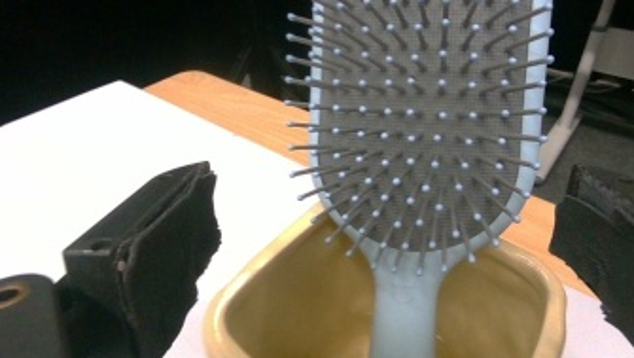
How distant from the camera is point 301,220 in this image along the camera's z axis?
5.51 inches

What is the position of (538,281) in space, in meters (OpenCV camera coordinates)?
(0.065, 0.030, 0.118)

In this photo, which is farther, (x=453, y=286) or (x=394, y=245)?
(x=453, y=286)

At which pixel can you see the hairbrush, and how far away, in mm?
[426,97], 91 mm

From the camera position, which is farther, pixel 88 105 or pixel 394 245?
pixel 88 105

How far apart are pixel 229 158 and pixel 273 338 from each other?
0.232 meters

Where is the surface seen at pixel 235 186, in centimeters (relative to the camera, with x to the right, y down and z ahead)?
(-6.4, 0.6, 33.1)

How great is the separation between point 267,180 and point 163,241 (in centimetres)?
26.2

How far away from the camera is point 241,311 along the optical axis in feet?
0.403

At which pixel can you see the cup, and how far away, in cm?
[256, 305], 13.0 cm

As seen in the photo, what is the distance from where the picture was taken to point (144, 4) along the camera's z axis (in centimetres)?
102.4

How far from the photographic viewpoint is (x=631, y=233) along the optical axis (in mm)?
67

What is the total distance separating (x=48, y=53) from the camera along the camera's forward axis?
0.875 meters

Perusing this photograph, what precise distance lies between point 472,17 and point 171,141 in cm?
34.2

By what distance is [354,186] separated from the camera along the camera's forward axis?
100 mm

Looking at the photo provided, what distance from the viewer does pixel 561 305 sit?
0.360 feet

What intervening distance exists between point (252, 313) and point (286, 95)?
152.5 centimetres

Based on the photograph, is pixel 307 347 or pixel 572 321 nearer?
pixel 307 347

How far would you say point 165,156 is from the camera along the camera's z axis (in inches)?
14.46
